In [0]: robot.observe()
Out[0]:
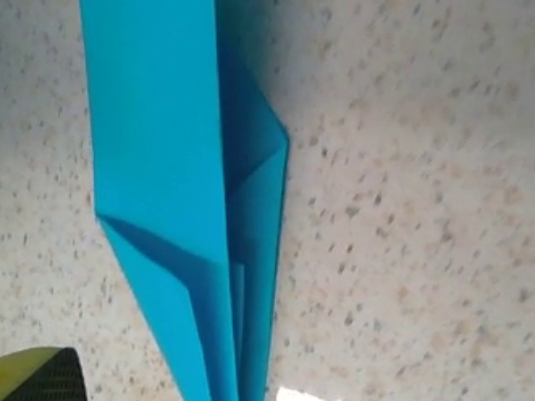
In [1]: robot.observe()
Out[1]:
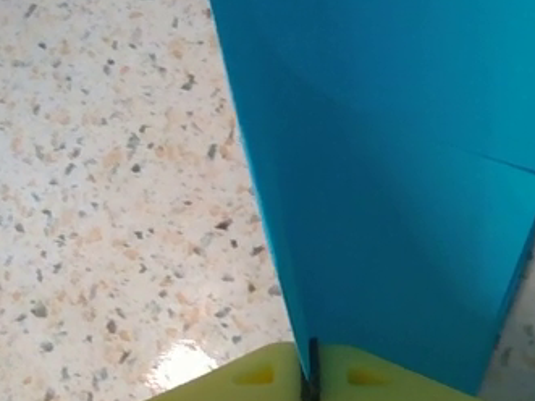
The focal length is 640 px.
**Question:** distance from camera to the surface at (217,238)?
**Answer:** 4.9 inches from the camera.

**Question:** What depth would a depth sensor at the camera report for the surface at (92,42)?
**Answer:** That's 5.9 inches.

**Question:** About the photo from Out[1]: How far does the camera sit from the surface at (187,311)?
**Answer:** 4.9 inches or so.

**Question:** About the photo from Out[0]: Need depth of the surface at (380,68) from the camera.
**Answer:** I'd estimate 7.7 inches.

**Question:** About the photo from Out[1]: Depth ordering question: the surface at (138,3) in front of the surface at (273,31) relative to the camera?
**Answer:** No

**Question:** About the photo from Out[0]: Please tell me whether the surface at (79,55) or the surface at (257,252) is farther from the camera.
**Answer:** The farther one is the surface at (79,55).

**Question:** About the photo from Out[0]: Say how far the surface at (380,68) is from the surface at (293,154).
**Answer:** That's roughly 1.6 inches.

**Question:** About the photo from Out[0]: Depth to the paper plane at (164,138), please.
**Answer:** Depth: 8.6 inches.

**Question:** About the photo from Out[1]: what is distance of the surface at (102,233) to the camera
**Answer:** The camera is 5.4 inches from the surface at (102,233).

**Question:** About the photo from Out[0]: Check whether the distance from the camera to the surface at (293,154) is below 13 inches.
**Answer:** Yes

